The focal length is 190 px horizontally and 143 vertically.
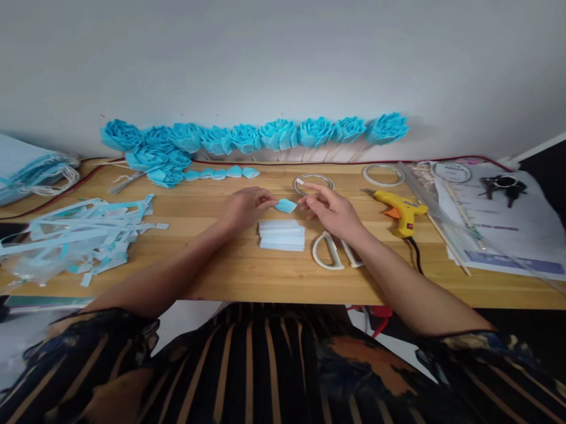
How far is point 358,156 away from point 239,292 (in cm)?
46.8

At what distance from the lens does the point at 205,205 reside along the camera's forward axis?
0.372m

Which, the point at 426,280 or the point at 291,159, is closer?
the point at 426,280

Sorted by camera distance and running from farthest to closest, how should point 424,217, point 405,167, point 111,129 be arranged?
point 405,167 > point 424,217 > point 111,129

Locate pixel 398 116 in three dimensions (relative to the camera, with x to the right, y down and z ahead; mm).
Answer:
(199, -220, 330)

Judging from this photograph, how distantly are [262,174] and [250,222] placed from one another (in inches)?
7.41

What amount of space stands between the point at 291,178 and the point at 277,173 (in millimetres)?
40

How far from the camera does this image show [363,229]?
279mm

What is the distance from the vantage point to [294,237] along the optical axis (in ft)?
1.070

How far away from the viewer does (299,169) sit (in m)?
0.453

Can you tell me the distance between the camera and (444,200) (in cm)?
39.7

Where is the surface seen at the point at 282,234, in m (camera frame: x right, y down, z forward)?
(-0.002, 0.052, 0.328)

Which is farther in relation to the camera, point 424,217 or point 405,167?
point 405,167

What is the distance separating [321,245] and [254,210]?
0.149 m

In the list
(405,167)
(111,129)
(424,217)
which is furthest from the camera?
(405,167)

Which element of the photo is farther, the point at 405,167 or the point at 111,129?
the point at 405,167

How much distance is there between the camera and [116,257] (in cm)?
30.0

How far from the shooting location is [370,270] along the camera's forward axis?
0.291 meters

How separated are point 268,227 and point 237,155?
10.54 inches

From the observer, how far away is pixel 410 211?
368 millimetres

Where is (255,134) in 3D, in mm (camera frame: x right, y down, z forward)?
(-55, -200, 354)

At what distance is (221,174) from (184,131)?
0.125 m

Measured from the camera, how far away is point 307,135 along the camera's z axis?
0.341 meters
